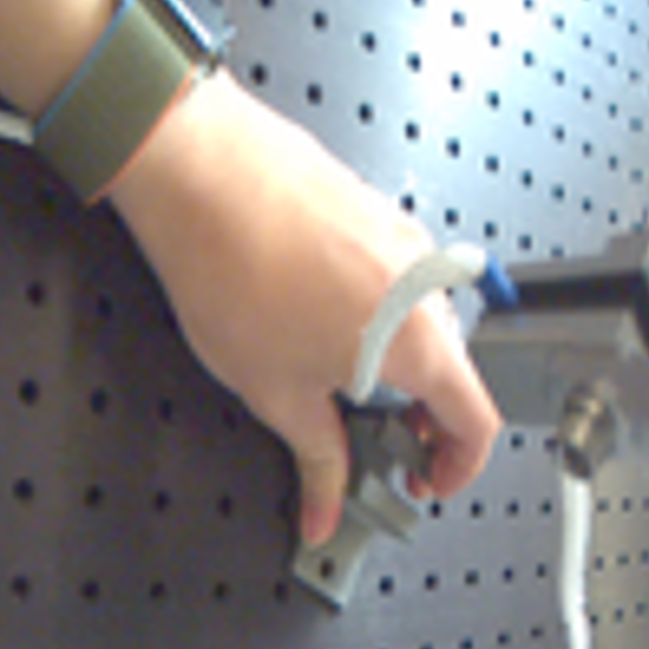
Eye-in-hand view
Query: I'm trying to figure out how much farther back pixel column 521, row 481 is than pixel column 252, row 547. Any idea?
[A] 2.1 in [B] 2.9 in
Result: B
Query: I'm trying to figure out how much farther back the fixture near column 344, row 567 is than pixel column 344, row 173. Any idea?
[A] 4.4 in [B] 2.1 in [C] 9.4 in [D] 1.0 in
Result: B
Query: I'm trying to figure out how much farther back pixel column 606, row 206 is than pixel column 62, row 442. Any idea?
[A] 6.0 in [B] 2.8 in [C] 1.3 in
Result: A
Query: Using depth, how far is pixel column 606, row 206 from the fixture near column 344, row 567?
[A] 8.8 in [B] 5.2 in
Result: A
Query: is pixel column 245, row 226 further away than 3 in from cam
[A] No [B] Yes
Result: B
